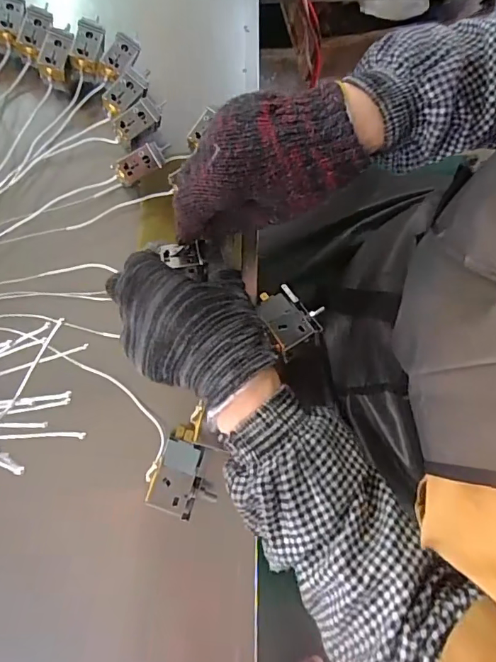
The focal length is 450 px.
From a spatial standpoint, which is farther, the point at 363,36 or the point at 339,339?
the point at 363,36

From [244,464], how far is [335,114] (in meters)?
0.227

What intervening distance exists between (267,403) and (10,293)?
25.7 cm

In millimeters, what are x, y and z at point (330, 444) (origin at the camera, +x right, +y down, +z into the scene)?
(50, 65, 308)

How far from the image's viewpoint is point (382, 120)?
0.261 m

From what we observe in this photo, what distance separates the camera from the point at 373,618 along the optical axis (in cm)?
28.9

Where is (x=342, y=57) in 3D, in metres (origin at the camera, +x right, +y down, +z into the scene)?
(0.142, -0.407, 0.608)

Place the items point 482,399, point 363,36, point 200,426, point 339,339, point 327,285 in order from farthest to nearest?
1. point 363,36
2. point 327,285
3. point 339,339
4. point 200,426
5. point 482,399

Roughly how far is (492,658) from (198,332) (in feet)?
0.692

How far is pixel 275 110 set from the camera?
0.876 feet

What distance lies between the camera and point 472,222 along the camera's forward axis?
0.242 meters

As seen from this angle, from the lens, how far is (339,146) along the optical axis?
0.847 ft

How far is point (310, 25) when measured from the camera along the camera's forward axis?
52.0 cm

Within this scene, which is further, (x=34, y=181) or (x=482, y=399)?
(x=34, y=181)

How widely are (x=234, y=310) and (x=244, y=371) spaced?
0.139ft

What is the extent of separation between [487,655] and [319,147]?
0.258m

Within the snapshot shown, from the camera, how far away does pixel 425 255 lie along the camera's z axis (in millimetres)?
286

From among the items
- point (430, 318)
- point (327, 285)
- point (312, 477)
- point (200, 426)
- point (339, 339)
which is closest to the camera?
point (430, 318)

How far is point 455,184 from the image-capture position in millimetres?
368

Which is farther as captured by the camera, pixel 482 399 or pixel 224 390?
pixel 224 390

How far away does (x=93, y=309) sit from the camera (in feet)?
1.360

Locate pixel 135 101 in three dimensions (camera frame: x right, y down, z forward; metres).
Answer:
(-0.097, -0.197, 0.354)

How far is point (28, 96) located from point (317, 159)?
33.8cm
